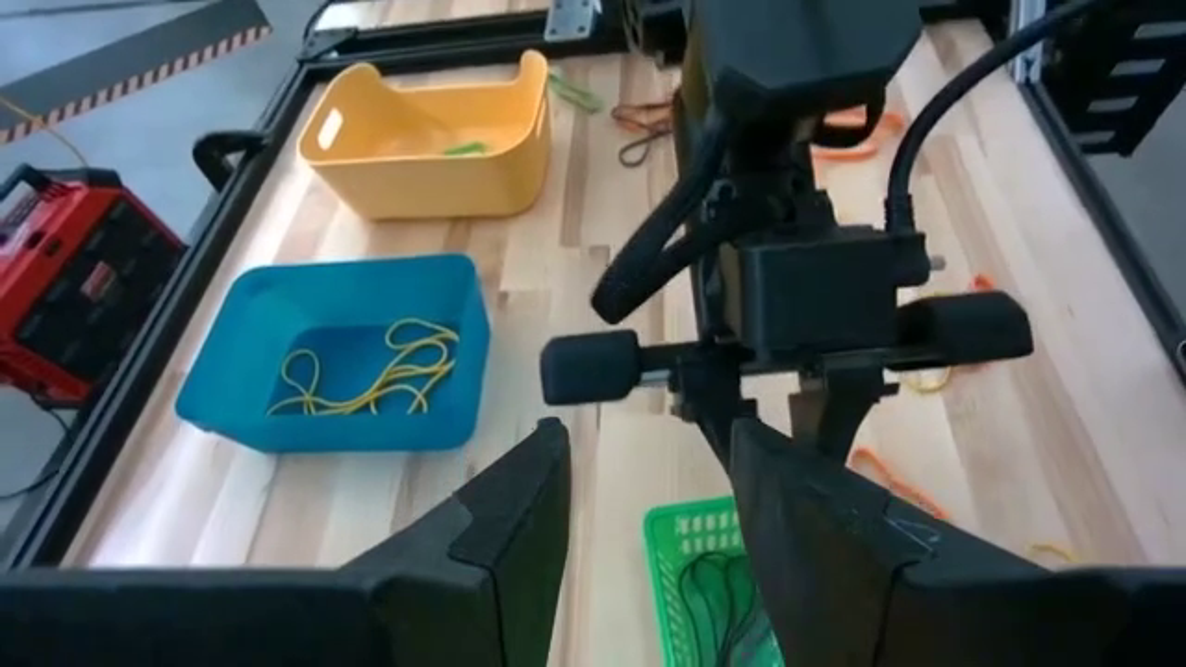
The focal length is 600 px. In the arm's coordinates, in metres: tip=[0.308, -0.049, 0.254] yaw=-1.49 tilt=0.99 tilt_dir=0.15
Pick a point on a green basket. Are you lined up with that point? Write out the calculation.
Green basket: at (690, 528)
Spot straight below the gripper: (671, 646)
Offset right in the image ≈ 0.014 m
Offset up in the image ≈ 0.061 m
Image right, in the arm's axes = (cos(yaw), sin(yaw)) = (cos(-1.49), sin(-1.49)) = (0.081, -0.997)
Image up, in the arm's axes = (-sin(yaw), cos(yaw)) = (0.997, 0.081)
Move = offset right · image right + offset up · image up = 0.014 · (0.081, -0.997) + 0.061 · (0.997, 0.081) = (0.062, -0.009) m
Target = tip + move = (0.308, -0.049) + (0.062, -0.009) = (0.370, -0.058) m
Length of the move = √(0.062² + (-0.009)²) = 0.063 m
Lined up (within 0.02 m)? 0.063 ≥ 0.02, so no
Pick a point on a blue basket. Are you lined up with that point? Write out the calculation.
Blue basket: at (323, 308)
Spot straight below the gripper: (671, 646)
Offset right in the image ≈ -0.251 m
Offset up in the image ≈ 0.247 m
Image right, in the arm's axes = (cos(yaw), sin(yaw)) = (cos(-1.49), sin(-1.49)) = (0.081, -0.997)
Image up, in the arm's axes = (-sin(yaw), cos(yaw)) = (0.997, 0.081)
Move = offset right · image right + offset up · image up = -0.251 · (0.081, -0.997) + 0.247 · (0.997, 0.081) = (0.226, 0.270) m
Target = tip + move = (0.308, -0.049) + (0.226, 0.270) = (0.534, 0.221) m
Length of the move = √(0.226² + 0.270²) = 0.352 m
Lined up (within 0.02 m)? 0.352 ≥ 0.02, so no
